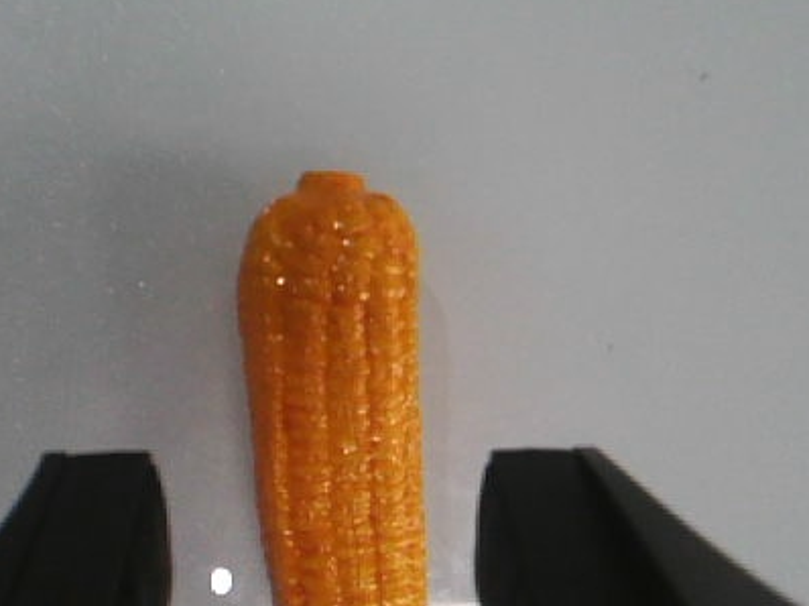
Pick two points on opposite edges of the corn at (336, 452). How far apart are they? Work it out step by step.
Physical span ≈ 4.0 cm
Edge pixels: (258, 455), (420, 449)
Apparent span = √((420 − 258)² + (455 − 449)²) = 162 px
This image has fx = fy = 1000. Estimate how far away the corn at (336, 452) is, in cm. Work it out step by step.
Distance from the camera = focal length × physical span ÷ apparent span = 1000 × 4.0 ÷ 162 = 24.7 cm
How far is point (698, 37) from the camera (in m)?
0.295
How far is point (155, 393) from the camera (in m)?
0.278
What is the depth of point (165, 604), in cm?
11.4
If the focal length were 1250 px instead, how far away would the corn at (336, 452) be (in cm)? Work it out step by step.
Distance from the camera = focal length × physical span ÷ apparent span = 1250 × 4.0 ÷ 162 = 30.9 cm
